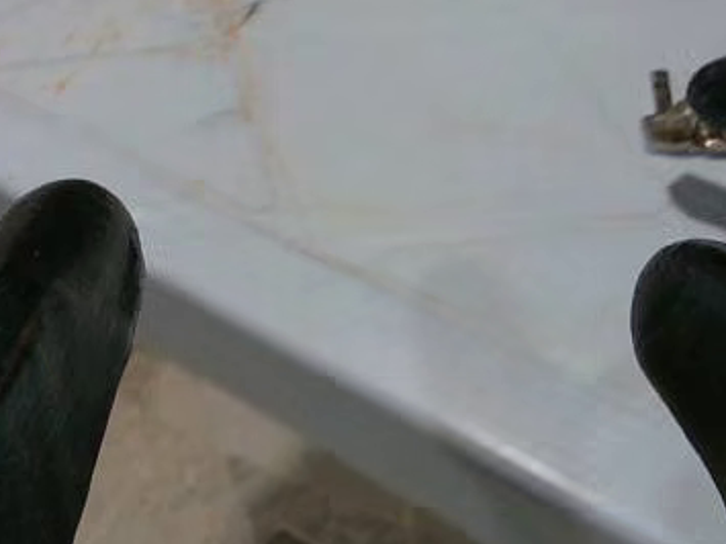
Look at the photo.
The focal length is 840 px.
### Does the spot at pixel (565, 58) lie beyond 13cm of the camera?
yes

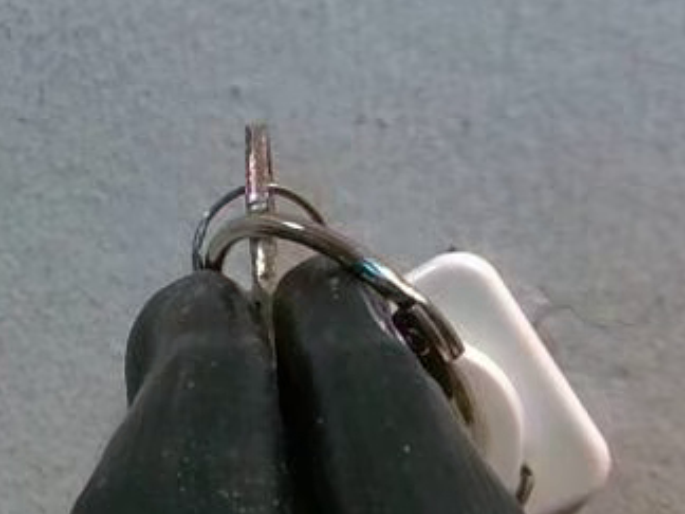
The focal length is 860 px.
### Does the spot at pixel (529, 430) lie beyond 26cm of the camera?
no

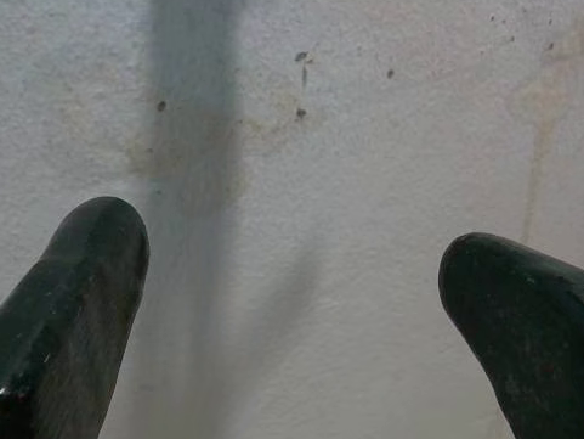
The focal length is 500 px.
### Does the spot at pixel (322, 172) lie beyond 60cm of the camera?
no

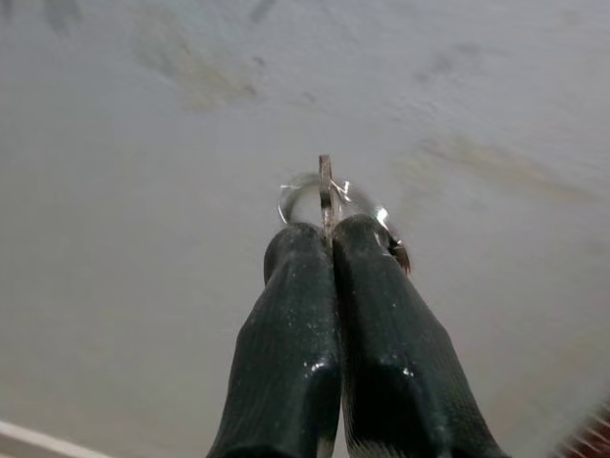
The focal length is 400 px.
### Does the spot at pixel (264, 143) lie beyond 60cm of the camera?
no

